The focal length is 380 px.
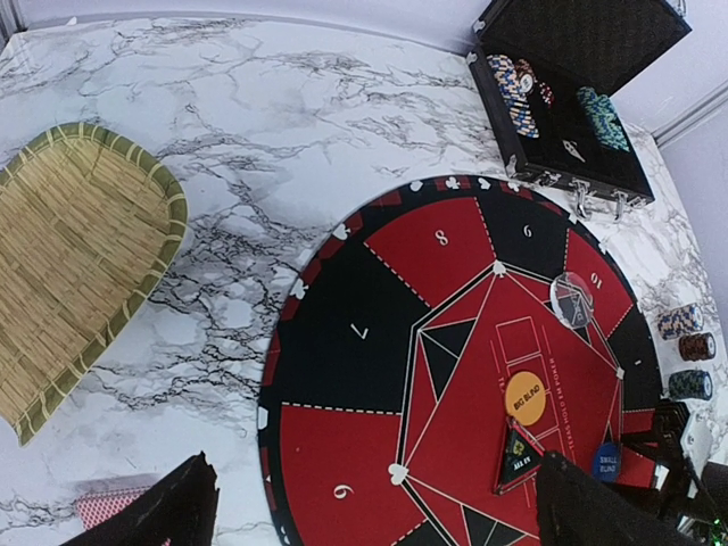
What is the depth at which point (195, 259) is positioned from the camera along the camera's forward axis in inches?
10.24

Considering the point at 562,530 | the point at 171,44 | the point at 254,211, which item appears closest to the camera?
the point at 562,530

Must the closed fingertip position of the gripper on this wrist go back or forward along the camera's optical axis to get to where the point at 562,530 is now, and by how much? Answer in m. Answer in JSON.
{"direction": "back", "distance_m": 0.018}

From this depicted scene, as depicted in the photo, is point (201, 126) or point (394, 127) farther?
point (394, 127)

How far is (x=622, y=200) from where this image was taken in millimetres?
443

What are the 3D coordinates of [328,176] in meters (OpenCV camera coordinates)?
(-0.037, -0.089, 0.320)

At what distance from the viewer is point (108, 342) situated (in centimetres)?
19.0

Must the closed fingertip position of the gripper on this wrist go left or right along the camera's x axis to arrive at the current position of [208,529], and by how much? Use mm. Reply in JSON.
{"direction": "left", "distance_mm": 46}

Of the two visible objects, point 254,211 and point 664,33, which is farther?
point 664,33

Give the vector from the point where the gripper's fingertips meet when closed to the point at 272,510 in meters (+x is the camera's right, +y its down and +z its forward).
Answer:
(-0.067, 0.101, 0.129)

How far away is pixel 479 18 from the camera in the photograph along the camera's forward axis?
416 mm

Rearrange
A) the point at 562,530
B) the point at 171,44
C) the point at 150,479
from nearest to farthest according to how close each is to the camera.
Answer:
the point at 562,530
the point at 150,479
the point at 171,44

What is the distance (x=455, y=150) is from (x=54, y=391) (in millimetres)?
408

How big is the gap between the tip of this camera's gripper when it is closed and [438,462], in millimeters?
203

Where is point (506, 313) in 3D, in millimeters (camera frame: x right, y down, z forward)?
(124, 30, 336)

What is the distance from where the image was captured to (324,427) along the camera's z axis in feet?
0.828

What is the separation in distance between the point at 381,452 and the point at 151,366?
0.564 ft

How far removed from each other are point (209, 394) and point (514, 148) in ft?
1.238

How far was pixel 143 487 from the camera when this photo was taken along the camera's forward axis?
0.650ft

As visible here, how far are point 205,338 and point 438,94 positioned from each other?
360 millimetres

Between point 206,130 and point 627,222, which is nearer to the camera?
point 206,130

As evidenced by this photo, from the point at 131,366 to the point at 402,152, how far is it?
0.297 meters

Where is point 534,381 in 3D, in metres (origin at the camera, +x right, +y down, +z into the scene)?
(0.149, 0.092, 0.323)

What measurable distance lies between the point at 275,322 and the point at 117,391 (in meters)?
0.124

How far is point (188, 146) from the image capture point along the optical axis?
28.5 cm

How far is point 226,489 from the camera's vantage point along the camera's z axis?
21.8cm

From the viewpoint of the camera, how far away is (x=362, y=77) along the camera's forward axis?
0.376 metres
